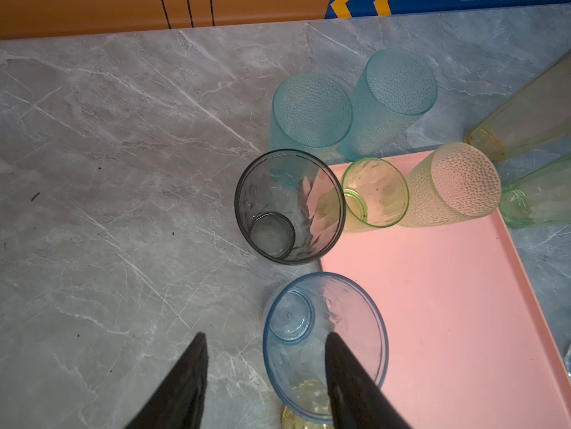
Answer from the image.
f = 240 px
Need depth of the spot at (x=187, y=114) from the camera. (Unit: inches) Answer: About 13.0 in
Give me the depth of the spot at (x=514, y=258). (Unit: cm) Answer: About 34.9 cm
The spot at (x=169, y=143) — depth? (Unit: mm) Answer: About 316 mm
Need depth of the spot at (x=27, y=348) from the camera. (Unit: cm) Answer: About 23.6 cm
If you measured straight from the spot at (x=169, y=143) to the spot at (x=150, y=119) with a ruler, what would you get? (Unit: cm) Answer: About 4.5 cm
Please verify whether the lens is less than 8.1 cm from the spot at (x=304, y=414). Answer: No
